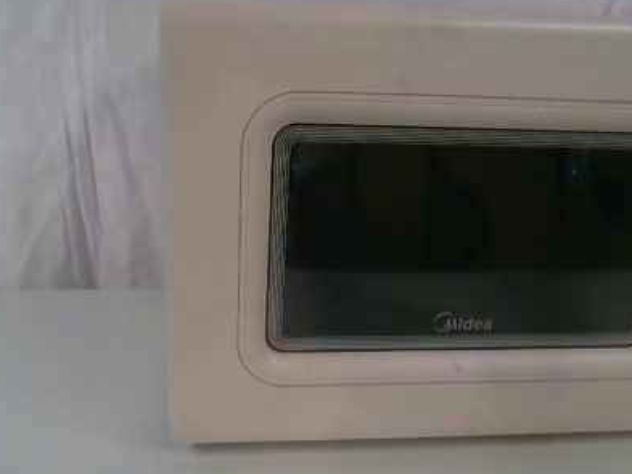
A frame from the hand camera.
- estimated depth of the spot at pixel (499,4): 67.1 centimetres
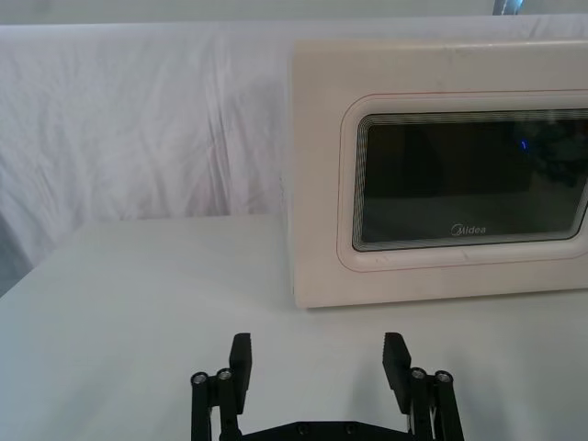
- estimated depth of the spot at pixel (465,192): 32.5 centimetres
